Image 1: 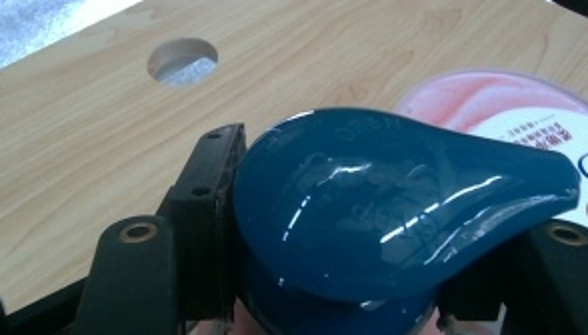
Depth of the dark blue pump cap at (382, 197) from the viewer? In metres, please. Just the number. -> 0.069
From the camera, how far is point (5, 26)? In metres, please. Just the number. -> 1.277
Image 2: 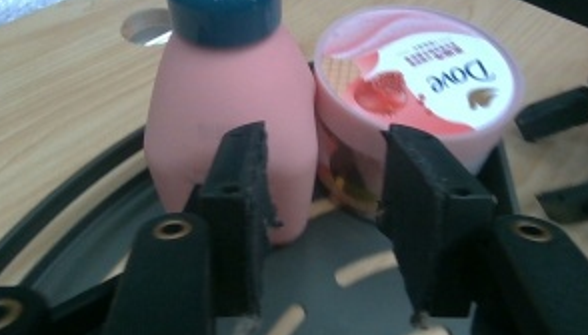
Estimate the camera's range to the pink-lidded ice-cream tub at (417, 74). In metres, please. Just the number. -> 0.197
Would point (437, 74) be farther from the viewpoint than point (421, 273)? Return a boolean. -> True
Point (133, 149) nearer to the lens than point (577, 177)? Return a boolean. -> True
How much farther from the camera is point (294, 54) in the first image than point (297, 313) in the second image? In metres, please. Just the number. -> 0.103
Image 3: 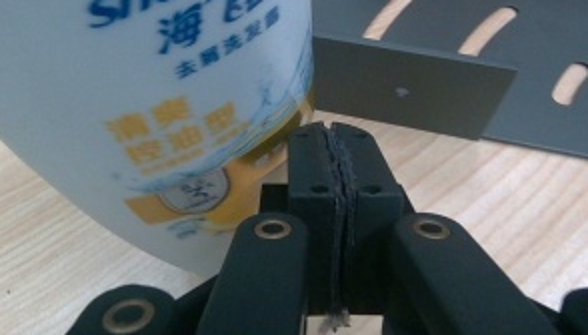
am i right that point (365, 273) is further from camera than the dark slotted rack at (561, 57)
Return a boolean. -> False
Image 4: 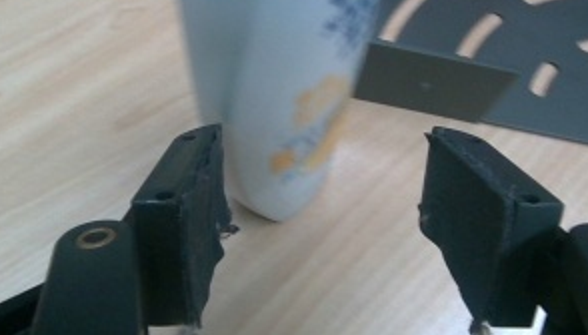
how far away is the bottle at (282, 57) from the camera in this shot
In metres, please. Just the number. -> 0.106
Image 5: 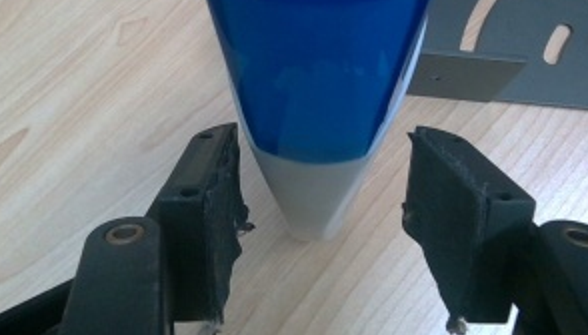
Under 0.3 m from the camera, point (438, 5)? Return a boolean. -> True
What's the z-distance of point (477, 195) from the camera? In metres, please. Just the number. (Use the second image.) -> 0.075
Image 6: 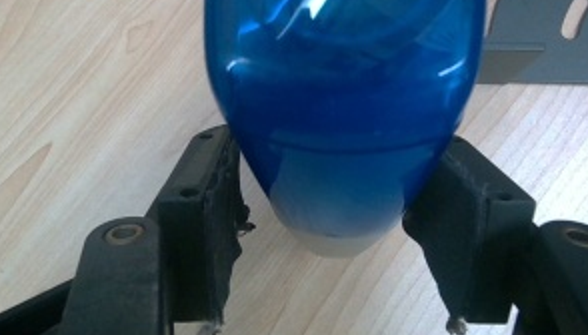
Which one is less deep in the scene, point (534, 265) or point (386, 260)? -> point (534, 265)
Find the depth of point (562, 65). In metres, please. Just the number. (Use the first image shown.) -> 0.298
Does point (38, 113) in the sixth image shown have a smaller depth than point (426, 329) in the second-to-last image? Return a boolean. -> False
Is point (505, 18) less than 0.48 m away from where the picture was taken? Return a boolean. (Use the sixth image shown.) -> True
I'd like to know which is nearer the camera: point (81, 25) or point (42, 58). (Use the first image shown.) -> point (42, 58)
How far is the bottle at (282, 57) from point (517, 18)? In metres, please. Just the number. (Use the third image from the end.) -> 0.194
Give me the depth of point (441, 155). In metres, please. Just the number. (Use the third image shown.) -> 0.163
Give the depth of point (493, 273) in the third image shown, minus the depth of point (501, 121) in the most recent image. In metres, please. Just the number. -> -0.143
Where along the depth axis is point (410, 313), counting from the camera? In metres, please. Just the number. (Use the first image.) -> 0.077
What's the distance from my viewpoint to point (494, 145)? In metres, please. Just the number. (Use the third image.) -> 0.164
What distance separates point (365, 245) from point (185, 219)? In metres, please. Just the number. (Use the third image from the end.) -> 0.122
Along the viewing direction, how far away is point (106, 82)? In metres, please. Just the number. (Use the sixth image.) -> 0.228
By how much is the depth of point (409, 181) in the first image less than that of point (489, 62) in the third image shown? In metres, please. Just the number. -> 0.060
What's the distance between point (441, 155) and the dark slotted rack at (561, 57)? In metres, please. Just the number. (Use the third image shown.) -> 0.072
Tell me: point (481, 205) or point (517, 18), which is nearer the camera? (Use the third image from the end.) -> point (481, 205)
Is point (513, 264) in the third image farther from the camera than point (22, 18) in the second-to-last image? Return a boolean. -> False
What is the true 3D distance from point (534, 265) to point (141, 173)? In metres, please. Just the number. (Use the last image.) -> 0.188
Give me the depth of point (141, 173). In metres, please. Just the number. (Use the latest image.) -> 0.219
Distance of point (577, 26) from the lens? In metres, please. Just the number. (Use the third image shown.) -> 0.188
